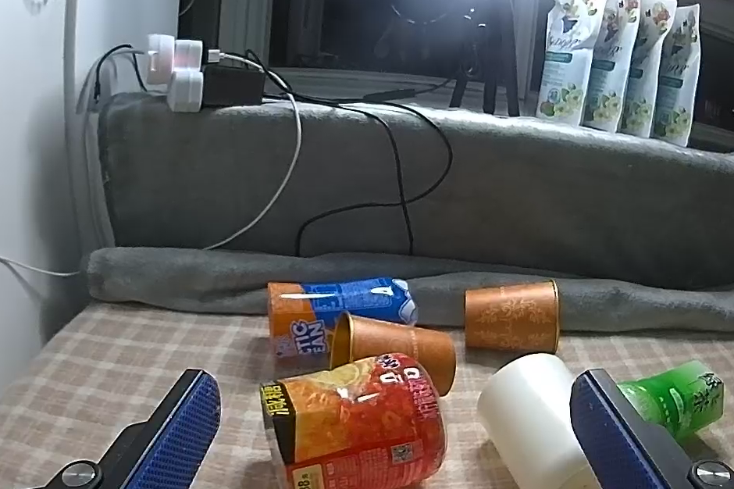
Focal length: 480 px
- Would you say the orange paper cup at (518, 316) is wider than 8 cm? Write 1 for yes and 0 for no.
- 0
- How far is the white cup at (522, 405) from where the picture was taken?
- approx. 28.3 cm
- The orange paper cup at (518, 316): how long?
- approx. 8.4 cm
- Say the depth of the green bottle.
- approx. 29.3 cm
